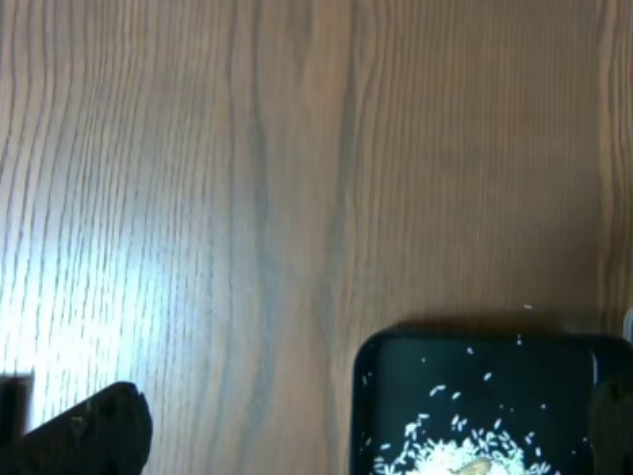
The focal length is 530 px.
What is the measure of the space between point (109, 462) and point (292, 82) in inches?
12.59

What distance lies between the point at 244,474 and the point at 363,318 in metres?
0.127

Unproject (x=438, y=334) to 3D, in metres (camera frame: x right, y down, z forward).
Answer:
(0.085, 0.067, 0.362)

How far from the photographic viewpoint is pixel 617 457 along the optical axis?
83mm

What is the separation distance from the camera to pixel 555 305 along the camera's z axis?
367 mm

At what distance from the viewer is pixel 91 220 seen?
14.32 inches

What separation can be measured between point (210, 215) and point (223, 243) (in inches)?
0.82

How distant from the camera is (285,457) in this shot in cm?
35.5

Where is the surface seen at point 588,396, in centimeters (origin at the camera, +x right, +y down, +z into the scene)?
(19.2, 11.2, 35.9)

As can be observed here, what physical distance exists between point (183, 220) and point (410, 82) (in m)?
0.187

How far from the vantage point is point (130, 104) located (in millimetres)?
370

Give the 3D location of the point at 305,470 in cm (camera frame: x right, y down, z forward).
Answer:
(-0.7, 15.4, 35.5)

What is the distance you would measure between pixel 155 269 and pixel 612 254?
0.325 metres

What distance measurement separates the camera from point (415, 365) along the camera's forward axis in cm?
35.9

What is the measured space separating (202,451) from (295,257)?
0.139 metres

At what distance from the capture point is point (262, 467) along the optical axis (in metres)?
0.354

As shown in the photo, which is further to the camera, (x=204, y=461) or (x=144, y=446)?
(x=204, y=461)

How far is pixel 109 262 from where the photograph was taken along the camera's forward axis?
1.187ft

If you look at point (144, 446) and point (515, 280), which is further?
point (515, 280)

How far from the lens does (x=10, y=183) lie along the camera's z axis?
36.4cm
